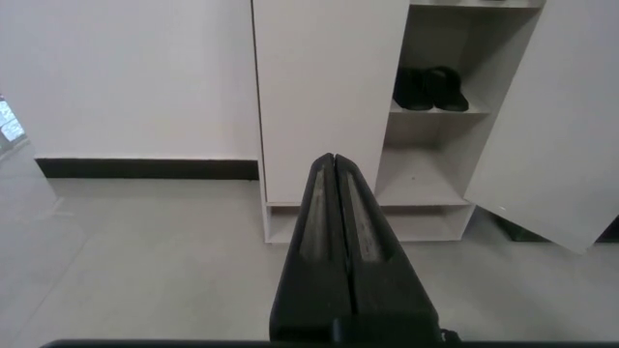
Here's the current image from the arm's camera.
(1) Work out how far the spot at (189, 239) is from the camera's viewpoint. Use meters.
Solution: 0.824
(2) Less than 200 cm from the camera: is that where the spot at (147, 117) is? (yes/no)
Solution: Yes
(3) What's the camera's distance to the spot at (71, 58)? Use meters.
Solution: 0.786
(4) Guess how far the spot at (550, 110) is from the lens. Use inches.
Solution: 23.0
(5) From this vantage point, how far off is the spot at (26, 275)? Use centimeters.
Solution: 72.3
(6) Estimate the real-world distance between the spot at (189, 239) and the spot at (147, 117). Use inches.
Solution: 14.5
